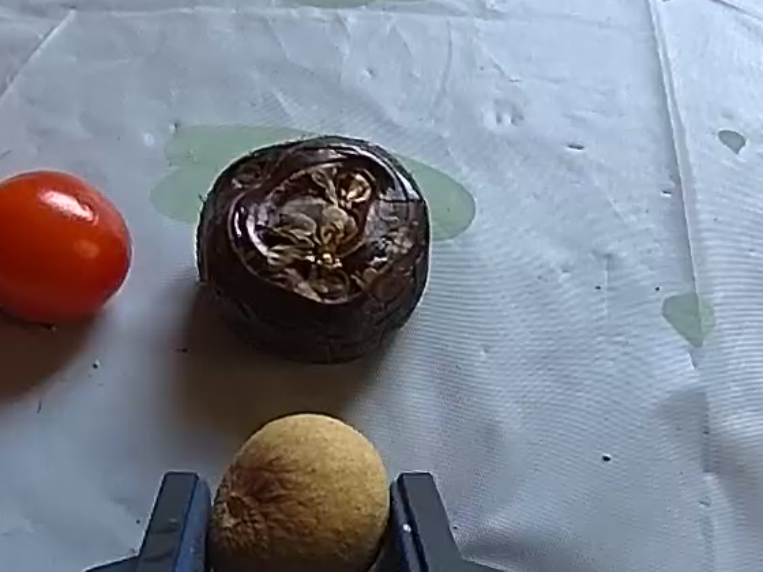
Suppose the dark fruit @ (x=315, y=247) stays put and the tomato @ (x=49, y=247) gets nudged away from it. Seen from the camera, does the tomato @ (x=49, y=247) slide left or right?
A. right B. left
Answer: B.
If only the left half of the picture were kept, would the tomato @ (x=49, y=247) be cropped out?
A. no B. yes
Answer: A.
